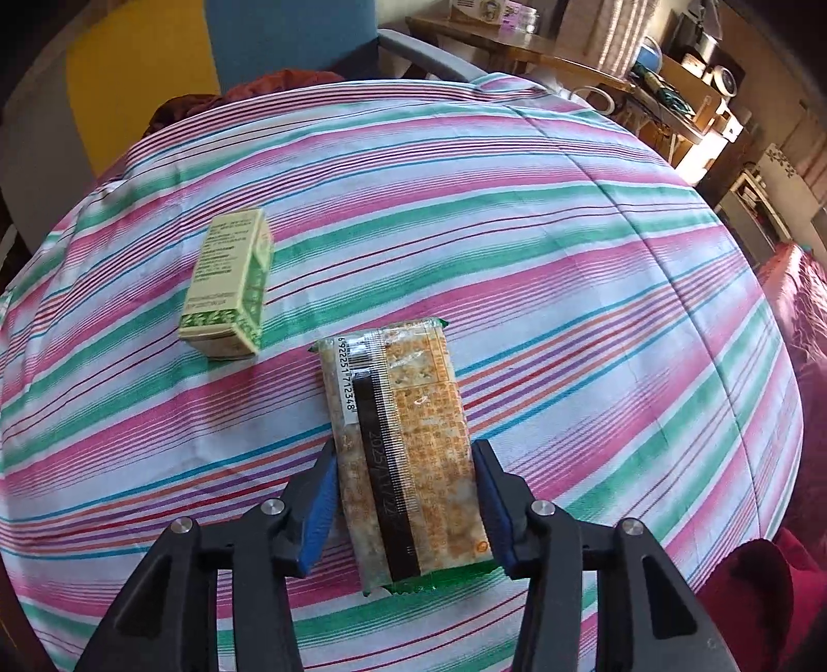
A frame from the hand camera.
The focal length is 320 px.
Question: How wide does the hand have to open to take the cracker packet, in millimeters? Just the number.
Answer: 46

